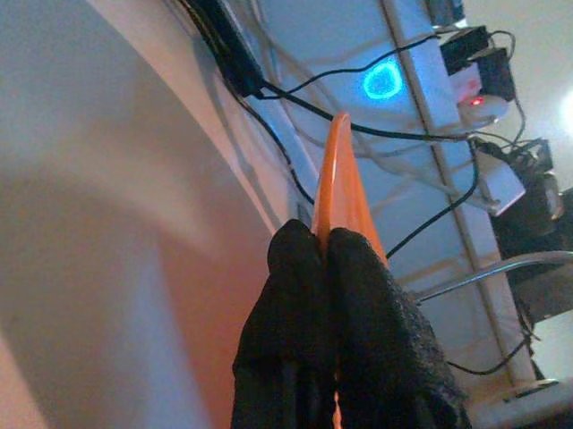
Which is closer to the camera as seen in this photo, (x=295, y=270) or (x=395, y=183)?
(x=295, y=270)

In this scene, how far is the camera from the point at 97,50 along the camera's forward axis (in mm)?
150

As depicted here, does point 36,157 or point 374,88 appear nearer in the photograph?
point 36,157

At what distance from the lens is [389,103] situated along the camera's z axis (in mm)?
482

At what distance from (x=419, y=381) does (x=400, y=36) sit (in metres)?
0.482

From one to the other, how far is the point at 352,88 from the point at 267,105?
0.374 feet

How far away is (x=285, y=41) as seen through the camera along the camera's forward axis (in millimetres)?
437

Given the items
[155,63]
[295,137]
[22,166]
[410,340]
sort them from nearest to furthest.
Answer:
[410,340], [22,166], [155,63], [295,137]

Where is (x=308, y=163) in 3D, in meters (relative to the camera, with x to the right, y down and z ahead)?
(0.024, -0.073, 0.488)

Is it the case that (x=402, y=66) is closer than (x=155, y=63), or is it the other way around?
(x=155, y=63)

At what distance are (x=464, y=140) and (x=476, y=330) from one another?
14.35 inches

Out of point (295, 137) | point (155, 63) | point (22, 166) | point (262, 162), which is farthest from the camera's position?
point (295, 137)

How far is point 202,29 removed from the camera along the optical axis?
345 mm

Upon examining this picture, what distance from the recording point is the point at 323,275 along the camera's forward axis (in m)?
0.075

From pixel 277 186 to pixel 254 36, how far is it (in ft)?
0.630

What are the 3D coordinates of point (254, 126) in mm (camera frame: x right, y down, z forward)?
(-40, -100, 397)

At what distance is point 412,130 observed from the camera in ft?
1.633

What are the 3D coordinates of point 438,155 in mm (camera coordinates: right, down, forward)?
(206, -87, 503)

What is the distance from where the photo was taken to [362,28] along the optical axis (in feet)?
1.440

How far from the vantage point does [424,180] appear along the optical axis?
513 mm

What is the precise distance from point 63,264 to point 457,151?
514 millimetres

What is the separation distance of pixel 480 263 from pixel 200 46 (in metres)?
0.501

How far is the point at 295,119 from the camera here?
460 mm
